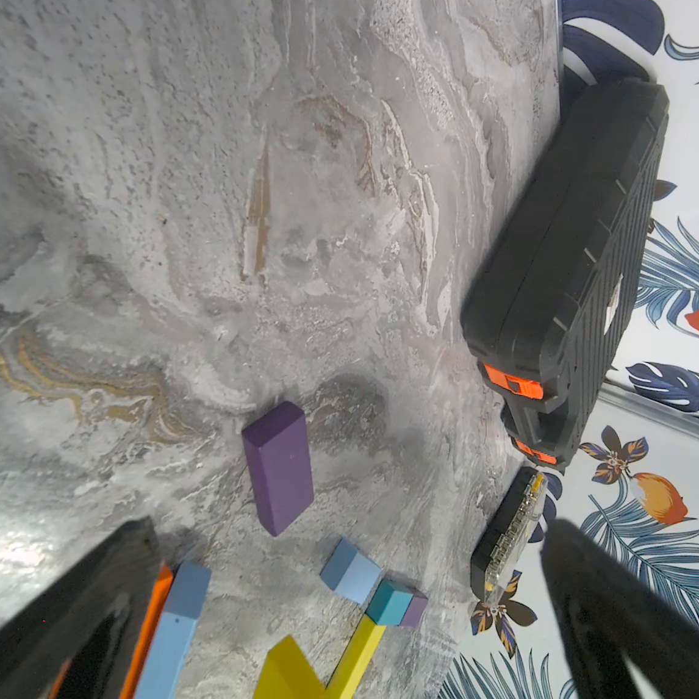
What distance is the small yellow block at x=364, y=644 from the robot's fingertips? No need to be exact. About 0.33 m.
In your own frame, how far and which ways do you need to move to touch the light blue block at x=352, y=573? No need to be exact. 0.00 m right, 0.20 m down, 0.12 m forward.
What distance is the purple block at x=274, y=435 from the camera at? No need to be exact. About 0.19 m.
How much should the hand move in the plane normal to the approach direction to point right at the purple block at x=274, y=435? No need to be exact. 0.03 m left, 0.04 m down.
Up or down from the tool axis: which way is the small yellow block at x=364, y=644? Down.
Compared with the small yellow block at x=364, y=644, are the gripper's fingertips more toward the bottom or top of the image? Top.
